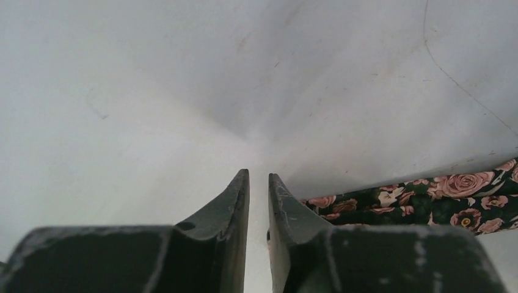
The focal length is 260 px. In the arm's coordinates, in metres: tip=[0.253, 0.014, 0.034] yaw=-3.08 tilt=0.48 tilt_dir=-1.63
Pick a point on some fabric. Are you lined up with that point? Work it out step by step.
Fabric: pixel (468, 201)
Where the gripper would land: (254, 158)
Gap right in the picture ≈ 0.155 m
Gap up in the picture ≈ -0.036 m
Picture right, in the arm's axes = (cos(yaw), sin(yaw)) = (cos(-3.08), sin(-3.08)) = (-0.998, -0.062)
Picture up, in the arm's axes = (-sin(yaw), cos(yaw)) = (0.062, -0.998)
Move = gap right × picture right + gap up × picture up = 0.155 × (-0.998, -0.062) + (-0.036) × (0.062, -0.998) = (-0.157, 0.026) m
Goal = tip + move = (0.253, 0.014) + (-0.157, 0.026) = (0.096, 0.040) m
Distance to move = √((-0.157)² + 0.026²) = 0.159 m
Lined up (within 0.02 m)? 0.159 ≥ 0.02, so no
